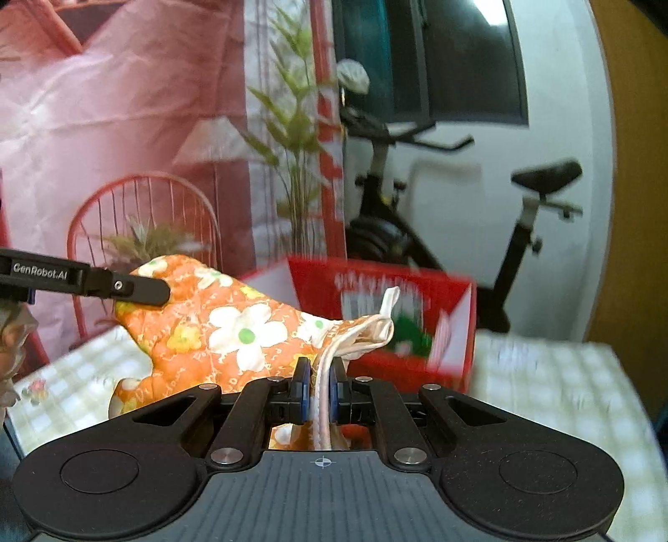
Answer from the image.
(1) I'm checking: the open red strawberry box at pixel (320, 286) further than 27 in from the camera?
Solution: no
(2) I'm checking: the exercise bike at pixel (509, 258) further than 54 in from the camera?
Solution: no
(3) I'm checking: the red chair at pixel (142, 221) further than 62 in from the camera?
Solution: no
